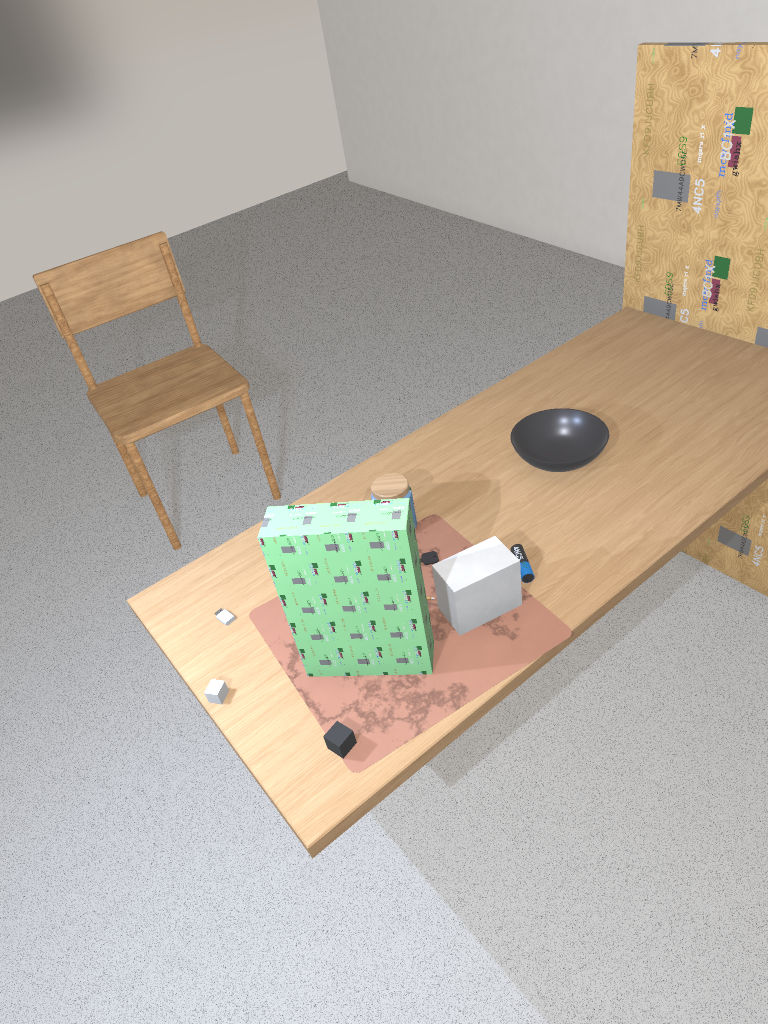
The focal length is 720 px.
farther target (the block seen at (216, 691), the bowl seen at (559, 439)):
the bowl
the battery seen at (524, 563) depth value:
113.4 centimeters
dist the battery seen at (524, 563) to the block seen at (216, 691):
50.4 centimeters
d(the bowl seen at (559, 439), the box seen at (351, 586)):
64.9 centimeters
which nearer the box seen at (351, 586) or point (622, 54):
the box seen at (351, 586)
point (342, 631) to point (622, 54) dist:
310.1 centimeters
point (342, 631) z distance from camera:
98.1 centimeters
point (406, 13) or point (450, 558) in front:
point (450, 558)
